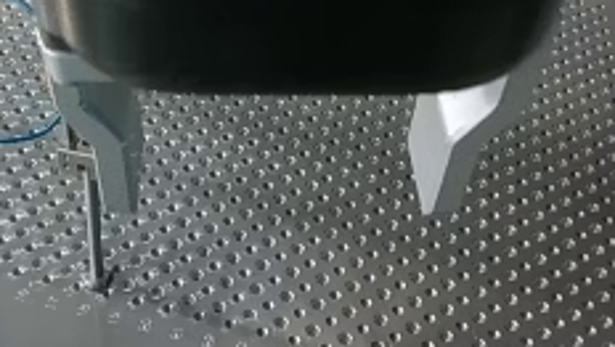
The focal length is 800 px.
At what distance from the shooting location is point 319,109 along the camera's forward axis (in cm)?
65.0

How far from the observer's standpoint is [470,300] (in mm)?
542

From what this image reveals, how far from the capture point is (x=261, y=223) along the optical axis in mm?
559

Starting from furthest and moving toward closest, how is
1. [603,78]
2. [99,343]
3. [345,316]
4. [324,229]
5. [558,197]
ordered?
[603,78] → [558,197] → [324,229] → [345,316] → [99,343]

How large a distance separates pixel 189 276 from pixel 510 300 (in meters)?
0.21

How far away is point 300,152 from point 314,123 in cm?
3.5

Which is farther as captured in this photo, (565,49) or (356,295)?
(565,49)

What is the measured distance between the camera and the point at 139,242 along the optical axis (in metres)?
0.53

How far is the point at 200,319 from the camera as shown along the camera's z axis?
0.50 m

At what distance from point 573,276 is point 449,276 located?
8.6 cm

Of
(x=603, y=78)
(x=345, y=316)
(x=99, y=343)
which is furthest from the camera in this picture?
(x=603, y=78)

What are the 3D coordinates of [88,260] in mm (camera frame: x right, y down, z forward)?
(-135, 54, 490)

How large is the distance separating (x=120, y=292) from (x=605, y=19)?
0.54m

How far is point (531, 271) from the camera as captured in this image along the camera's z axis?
56.8cm

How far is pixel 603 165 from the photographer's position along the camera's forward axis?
0.65 m

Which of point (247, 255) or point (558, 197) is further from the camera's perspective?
point (558, 197)

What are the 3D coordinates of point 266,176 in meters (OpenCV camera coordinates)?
(-0.030, 0.002, 0.591)

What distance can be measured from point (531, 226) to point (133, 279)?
283 mm

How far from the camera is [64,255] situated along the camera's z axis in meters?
0.51

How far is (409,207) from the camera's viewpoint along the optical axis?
1.937ft

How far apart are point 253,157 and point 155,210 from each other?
90 mm

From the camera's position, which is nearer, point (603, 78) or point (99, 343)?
point (99, 343)

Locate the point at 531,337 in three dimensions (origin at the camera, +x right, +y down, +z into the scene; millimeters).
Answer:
(139, 102, 530)
